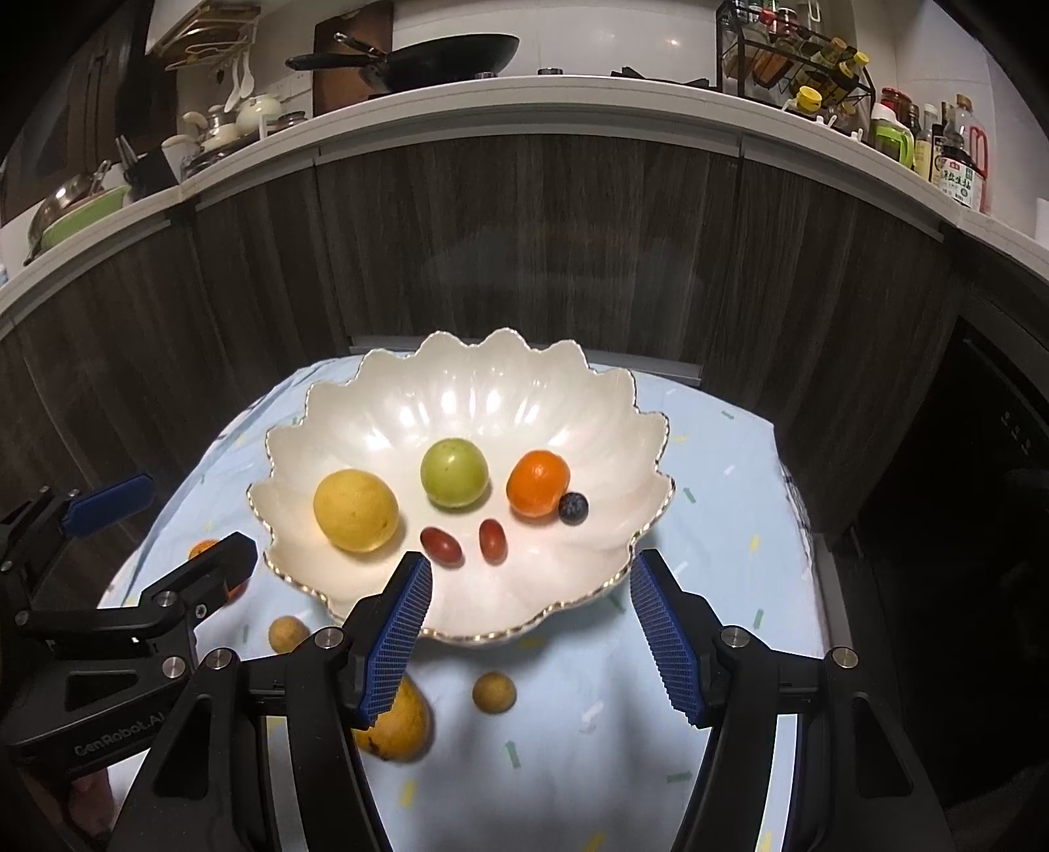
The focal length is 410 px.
If the lemon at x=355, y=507 were nudged away from the picture's centre line, which way would it travel, left or right?
left
Assuming grippers parked at each side edge of the image and the closer one picks things up, will the left gripper pick up the lemon?
yes
